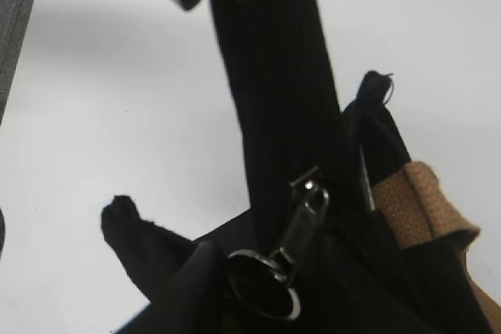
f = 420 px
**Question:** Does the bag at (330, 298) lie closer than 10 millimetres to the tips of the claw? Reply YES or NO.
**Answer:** NO

